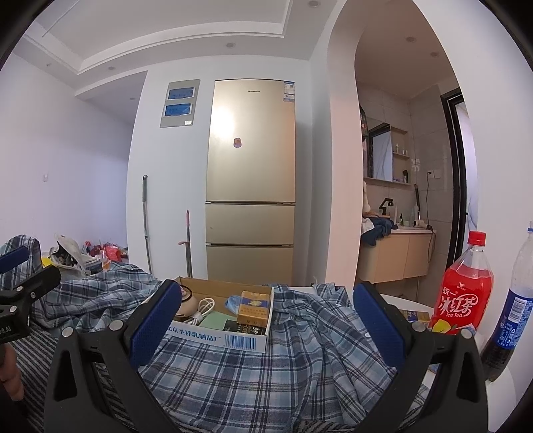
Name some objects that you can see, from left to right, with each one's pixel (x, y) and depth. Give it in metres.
grey electrical panel: [179, 107]; 1.559 m
beige round object: [188, 308]; 0.342 m
white cable: [206, 305]; 0.385 m
shallow cardboard box: [220, 291]; 0.466 m
gold refrigerator: [250, 200]; 1.173 m
small brown box: [254, 310]; 0.340 m
wooden bathroom cabinet: [405, 253]; 1.337 m

